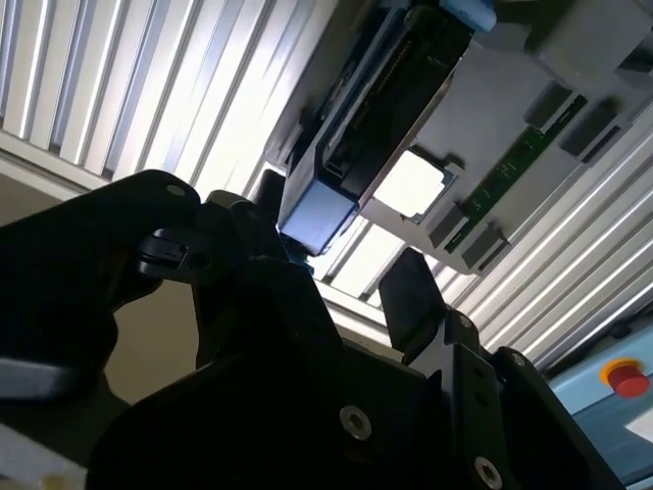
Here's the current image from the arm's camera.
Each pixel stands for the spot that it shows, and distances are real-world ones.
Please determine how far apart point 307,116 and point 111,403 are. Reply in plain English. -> About 24.9 centimetres.
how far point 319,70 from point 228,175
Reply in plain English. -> ~10.4 centimetres
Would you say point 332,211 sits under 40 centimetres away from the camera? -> Yes.
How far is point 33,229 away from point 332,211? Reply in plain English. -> Close to 9.8 centimetres.
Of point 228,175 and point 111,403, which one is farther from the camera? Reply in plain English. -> I'd go with point 228,175.
